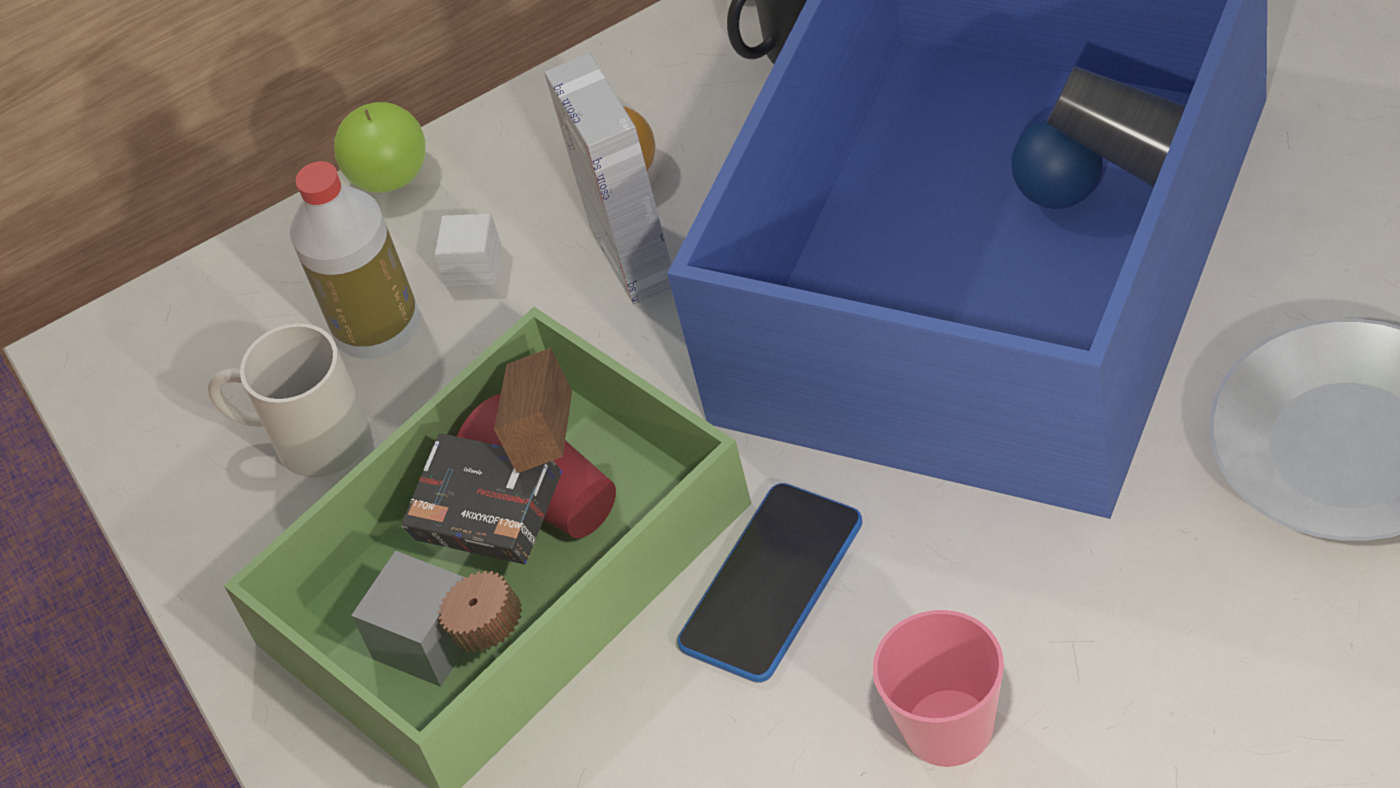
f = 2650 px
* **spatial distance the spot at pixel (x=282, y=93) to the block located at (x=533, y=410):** 0.7 m
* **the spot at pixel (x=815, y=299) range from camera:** 1.7 m
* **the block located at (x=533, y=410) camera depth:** 1.8 m
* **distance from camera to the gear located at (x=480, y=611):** 1.8 m
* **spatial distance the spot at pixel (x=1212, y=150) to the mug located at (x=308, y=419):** 0.7 m
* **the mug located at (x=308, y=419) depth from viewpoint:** 1.9 m
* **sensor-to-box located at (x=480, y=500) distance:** 1.8 m
